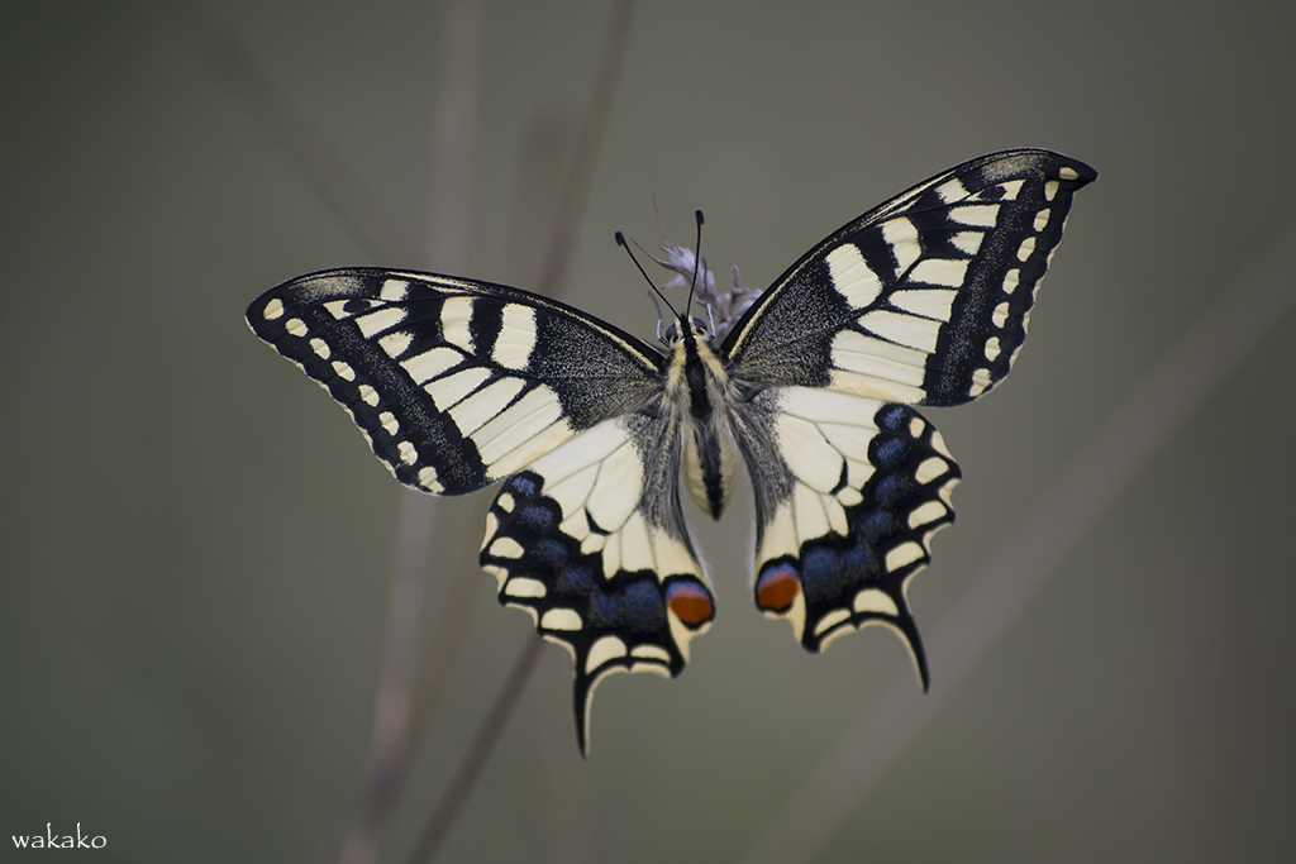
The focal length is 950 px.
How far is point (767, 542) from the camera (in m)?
0.083
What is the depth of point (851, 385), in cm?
8.5
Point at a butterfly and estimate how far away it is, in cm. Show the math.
Pixel: (700, 415)
Edges: (389, 467), (1011, 363)
Span in the image = sqrt((1011 - 389)^2 + (467 - 363)^2) = 631 px
True span: about 5.5 cm
Depth = focal length * true span / span in the image = 950 * 5.5 / 631 = 8.3 cm
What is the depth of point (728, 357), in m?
0.089
